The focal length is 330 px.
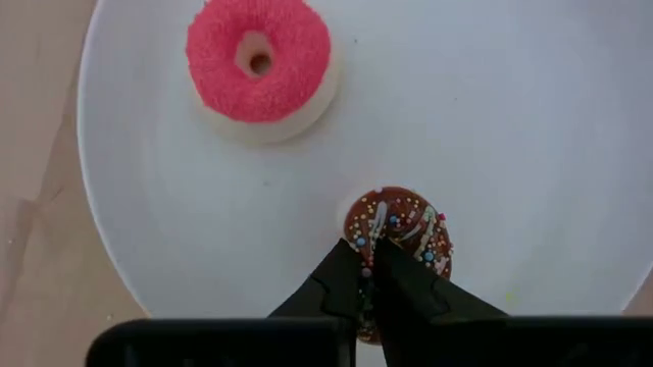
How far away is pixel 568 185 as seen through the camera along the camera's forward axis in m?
0.121

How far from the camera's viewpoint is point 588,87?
120 millimetres

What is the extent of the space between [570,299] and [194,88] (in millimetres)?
151

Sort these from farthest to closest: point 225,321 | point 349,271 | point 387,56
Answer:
point 387,56 → point 349,271 → point 225,321

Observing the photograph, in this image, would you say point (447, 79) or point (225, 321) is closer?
point (225, 321)

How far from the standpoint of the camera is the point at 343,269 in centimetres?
7.8

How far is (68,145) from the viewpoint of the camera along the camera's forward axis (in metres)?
0.122

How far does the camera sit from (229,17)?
99 millimetres

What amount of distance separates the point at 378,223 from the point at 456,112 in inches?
2.16

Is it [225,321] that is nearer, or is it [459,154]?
[225,321]

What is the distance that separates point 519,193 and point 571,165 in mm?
21

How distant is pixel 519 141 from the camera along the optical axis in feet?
0.405

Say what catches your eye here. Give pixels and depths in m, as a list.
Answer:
- tiny brown donut (402, 226): 0.106 m
- tiny red donut (259, 59): 0.109 m

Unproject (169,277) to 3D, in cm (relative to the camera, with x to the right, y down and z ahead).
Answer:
(-5.3, 3.0, 10.9)

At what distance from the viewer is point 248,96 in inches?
4.05

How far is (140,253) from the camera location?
107 millimetres

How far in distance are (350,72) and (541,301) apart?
0.106 meters

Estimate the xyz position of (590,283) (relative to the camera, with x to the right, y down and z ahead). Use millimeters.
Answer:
(93, 34, 116)
